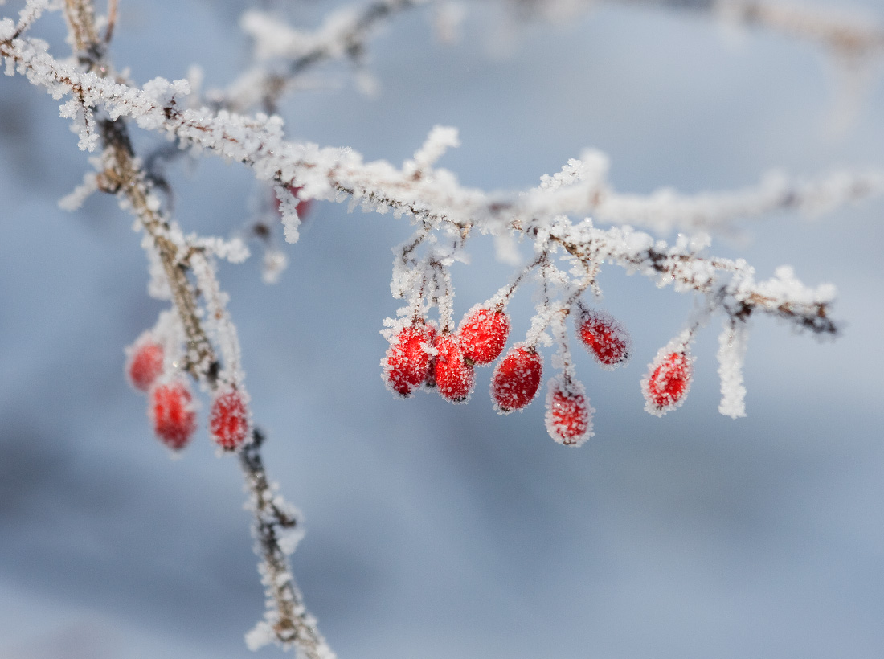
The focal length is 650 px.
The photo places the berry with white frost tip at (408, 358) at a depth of 9.5 centimetres.
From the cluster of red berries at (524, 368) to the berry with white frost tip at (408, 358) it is 1.7 centimetres.
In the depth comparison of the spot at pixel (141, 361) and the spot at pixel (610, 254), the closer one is the spot at pixel (610, 254).
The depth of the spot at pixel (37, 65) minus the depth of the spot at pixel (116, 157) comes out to -2.4 centimetres.
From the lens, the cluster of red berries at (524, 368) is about 9.5 centimetres away.
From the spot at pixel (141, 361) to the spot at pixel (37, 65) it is 6.4 centimetres.
